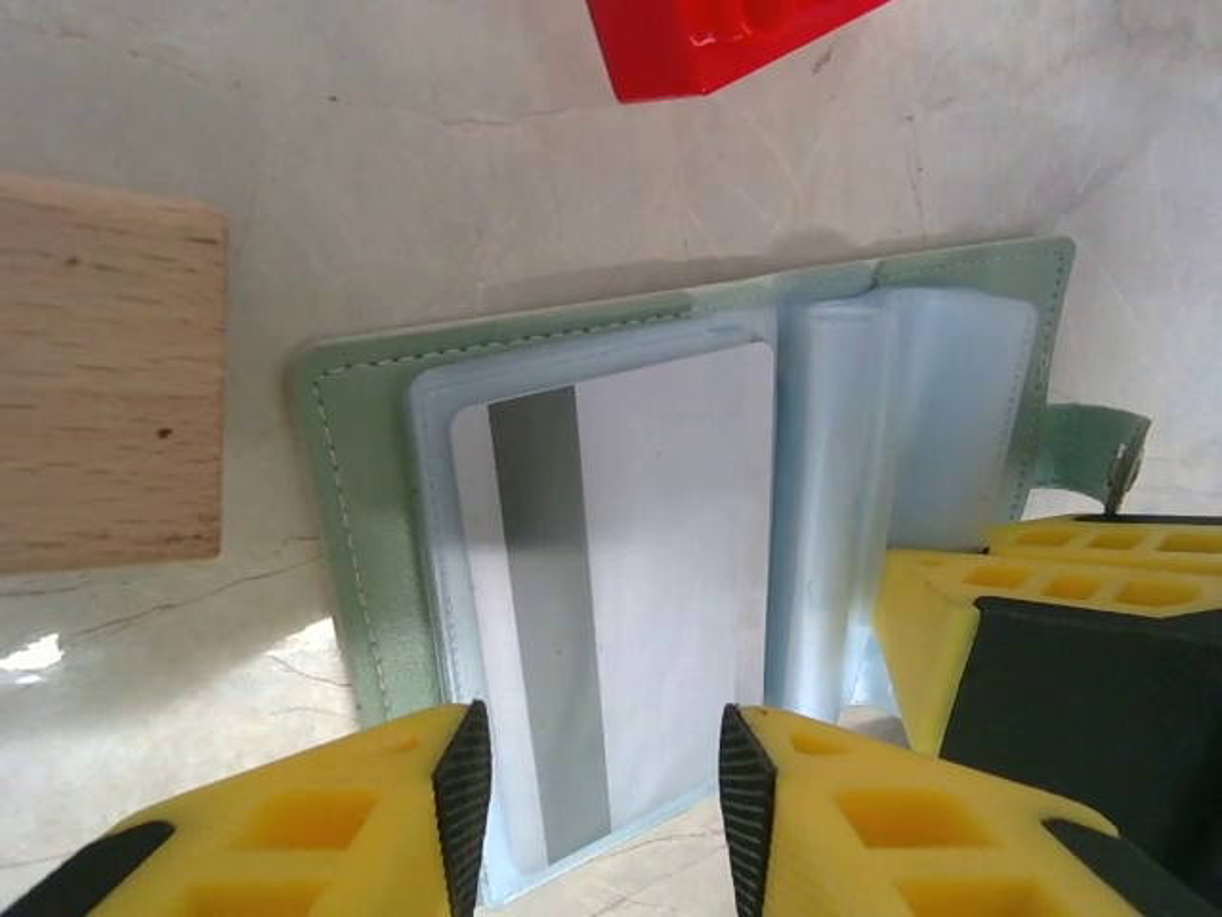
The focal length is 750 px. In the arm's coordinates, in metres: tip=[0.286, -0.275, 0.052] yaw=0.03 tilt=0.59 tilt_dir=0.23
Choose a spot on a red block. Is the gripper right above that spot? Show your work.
Red block: at (716, 37)
Spot straight below the gripper: (513, 649)
Error right in the image ~ 0.024 m
Error up in the image ~ 0.081 m
Image right, in the arm's axes = (cos(yaw), sin(yaw)) = (cos(0.03), sin(0.03)) = (1.000, 0.030)
Image up, in the arm's axes = (-sin(yaw), cos(yaw)) = (-0.030, 1.000)
Move = error right * image right + error up * image up = 0.024 * (1.000, 0.030) + 0.081 * (-0.030, 1.000) = (0.022, 0.082) m
Goal = tip + move = (0.286, -0.275) + (0.022, 0.082) = (0.308, -0.193) m
Distance to move = sqrt(0.022**2 + 0.082**2) = 0.085 m
Lined up (within 0.02 m)? 0.085 >= 0.02, so no
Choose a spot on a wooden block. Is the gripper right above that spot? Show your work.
Wooden block: at (107, 373)
Spot straight below the gripper: (513, 649)
Error right in the image ~ -0.042 m
Error up in the image ~ 0.051 m
Image right, in the arm's axes = (cos(yaw), sin(yaw)) = (cos(0.03), sin(0.03)) = (1.000, 0.030)
Image up, in the arm's axes = (-sin(yaw), cos(yaw)) = (-0.030, 1.000)
Move = error right * image right + error up * image up = -0.042 * (1.000, 0.030) + 0.051 * (-0.030, 1.000) = (-0.044, 0.050) m
Goal = tip + move = (0.286, -0.275) + (-0.044, 0.050) = (0.242, -0.225) m
Distance to move = sqrt((-0.044)**2 + 0.050**2) = 0.067 m
Lined up (within 0.02 m)? 0.067 >= 0.02, so no
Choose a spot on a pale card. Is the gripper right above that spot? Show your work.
Pale card: at (659, 553)
Spot straight below the gripper: (513, 649)
Error right in the image ~ 0.026 m
Error up in the image ~ 0.009 m
Image right, in the arm's axes = (cos(yaw), sin(yaw)) = (cos(0.03), sin(0.03)) = (1.000, 0.030)
Image up, in the arm's axes = (-sin(yaw), cos(yaw)) = (-0.030, 1.000)
Move = error right * image right + error up * image up = 0.026 * (1.000, 0.030) + 0.009 * (-0.030, 1.000) = (0.026, 0.010) m
Goal = tip + move = (0.286, -0.275) + (0.026, 0.010) = (0.312, -0.265) m
Distance to move = sqrt(0.026**2 + 0.010**2) = 0.028 m
Lined up (within 0.02 m)? 0.028 >= 0.02, so no
